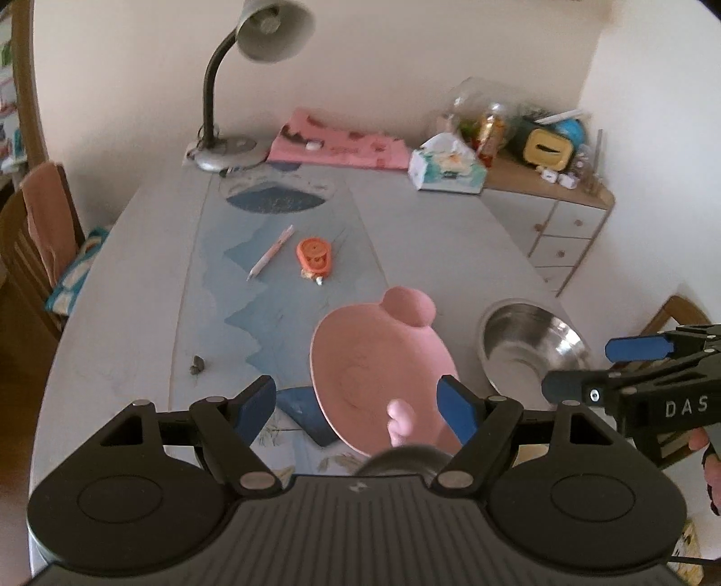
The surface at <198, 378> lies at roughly 34 centimetres from the camera.
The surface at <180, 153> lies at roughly 72 centimetres from the camera.
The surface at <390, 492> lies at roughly 6 centimetres from the camera.
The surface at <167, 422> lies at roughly 8 centimetres from the camera.
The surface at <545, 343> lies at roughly 43 centimetres from the camera.
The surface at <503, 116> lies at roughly 74 centimetres from the camera.
